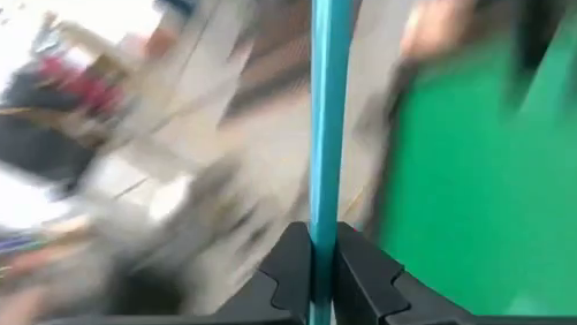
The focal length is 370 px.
point-to-point distance the light blue handle at pixel (321, 266)–the surface at (159, 240) (m) = 3.04
shallower of the surface at (9, 140) and the light blue handle at pixel (321, 266) = light blue handle at pixel (321, 266)
depth to the surface at (250, 236) (m) = 2.25
the surface at (274, 120) z-depth (m) = 2.74
